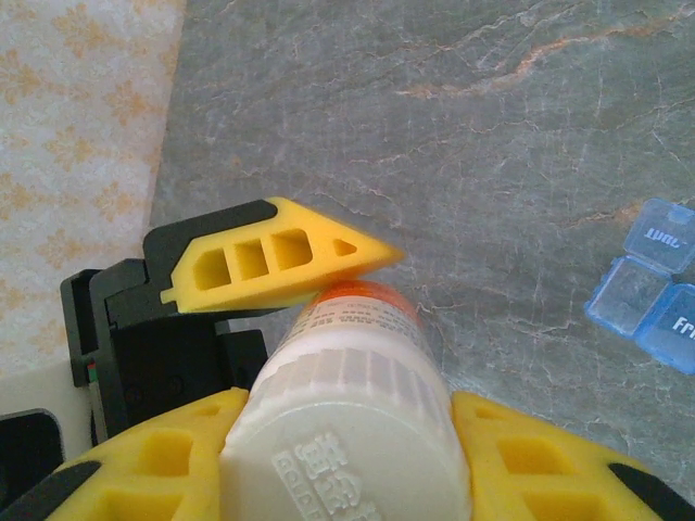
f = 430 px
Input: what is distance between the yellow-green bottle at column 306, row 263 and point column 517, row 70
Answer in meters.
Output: not visible
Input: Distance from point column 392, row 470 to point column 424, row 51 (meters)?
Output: 0.317 meters
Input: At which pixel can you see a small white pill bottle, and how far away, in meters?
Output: column 364, row 358, 0.072 meters
